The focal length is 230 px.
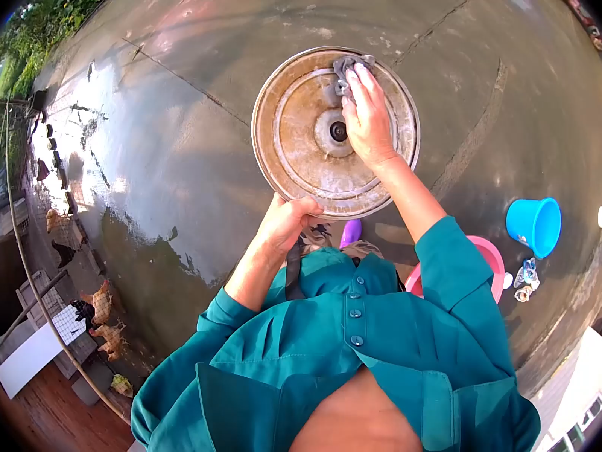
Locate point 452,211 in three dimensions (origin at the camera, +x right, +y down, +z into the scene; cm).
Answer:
(85.2, -7.7, 109.7)

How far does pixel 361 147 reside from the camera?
291mm

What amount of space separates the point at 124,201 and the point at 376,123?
1750mm

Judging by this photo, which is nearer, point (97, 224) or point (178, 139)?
point (178, 139)

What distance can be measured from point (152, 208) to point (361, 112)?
58.91 inches

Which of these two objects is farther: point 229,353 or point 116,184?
point 116,184

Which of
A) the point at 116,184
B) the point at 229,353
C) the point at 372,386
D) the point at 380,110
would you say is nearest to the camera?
the point at 372,386

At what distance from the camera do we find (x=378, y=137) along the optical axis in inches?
10.79

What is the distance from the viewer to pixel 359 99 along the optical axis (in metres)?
0.27

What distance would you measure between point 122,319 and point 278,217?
7.851 ft

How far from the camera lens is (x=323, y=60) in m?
0.27

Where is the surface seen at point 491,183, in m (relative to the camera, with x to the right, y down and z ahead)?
(1.119, -0.245, 1.006)

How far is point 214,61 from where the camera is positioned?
109.9 cm

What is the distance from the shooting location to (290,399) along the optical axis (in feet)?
0.41

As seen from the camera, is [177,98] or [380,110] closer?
[380,110]

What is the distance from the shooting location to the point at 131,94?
119.4 centimetres

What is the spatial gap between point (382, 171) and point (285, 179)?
0.440 feet

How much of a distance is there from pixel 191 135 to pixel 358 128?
1247mm

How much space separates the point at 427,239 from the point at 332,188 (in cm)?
16.0

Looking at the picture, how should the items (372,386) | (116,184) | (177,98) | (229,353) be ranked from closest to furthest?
(372,386), (229,353), (177,98), (116,184)

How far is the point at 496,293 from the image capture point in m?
0.93

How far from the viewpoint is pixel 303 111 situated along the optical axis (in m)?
0.31

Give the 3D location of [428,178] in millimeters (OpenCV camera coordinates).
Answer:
(670, -251, 1072)
